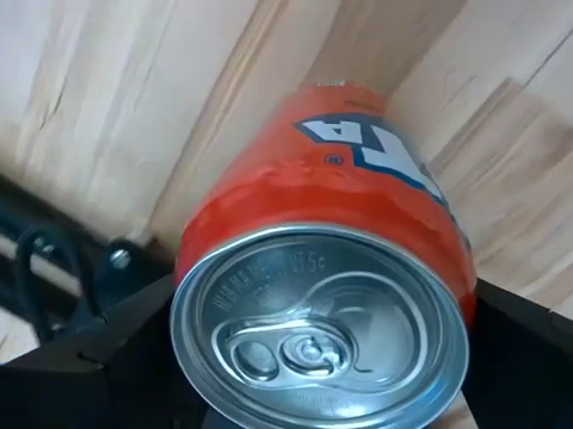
Looking at this photo, is the orange-red soda can at (326, 297) or the spot at (476, 180) farther from where the picture was taken? Answer: The spot at (476, 180)
Work out which of the spot at (71, 60) and the spot at (124, 380) is closer to the camera. Answer: The spot at (124, 380)
How far from the camera would you say the spot at (28, 184) is in cm? Answer: 20.4 cm
The spot at (478, 329) or the spot at (395, 73), which one's closer? Answer: The spot at (478, 329)
How far apart, point to point, are the spot at (28, 184) and the orange-red soda can at (326, 297) in cm? Answer: 20.0 cm
What's the z-distance of the spot at (314, 240) from the camera in cm? Answer: 6.7 cm
What distance is there between the spot at (478, 329) and the spot at (124, 380) in cm? Answer: 7.0 cm
If I drew a straight line from the spot at (395, 73) to the spot at (71, 60), how long would it be in cm? Answer: 14.3 cm
